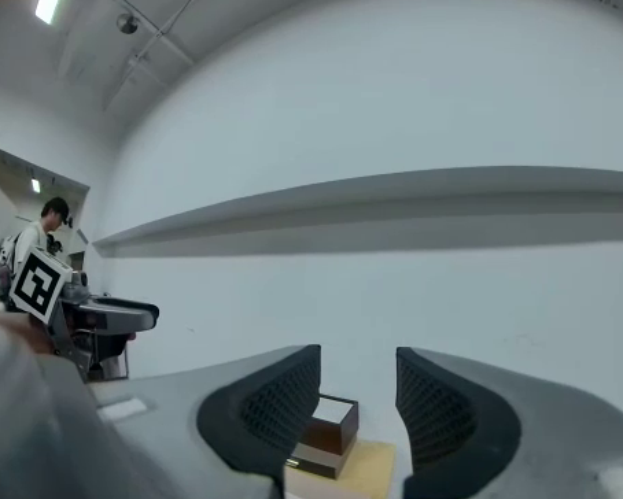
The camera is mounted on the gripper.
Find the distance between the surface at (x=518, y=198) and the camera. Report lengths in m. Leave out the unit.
0.377
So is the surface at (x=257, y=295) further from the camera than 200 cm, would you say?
nope
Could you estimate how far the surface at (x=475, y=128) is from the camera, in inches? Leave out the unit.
13.2
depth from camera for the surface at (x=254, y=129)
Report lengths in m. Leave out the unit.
0.690
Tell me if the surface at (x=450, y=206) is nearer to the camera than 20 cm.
nope
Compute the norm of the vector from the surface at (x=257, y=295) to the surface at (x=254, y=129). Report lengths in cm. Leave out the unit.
58.9
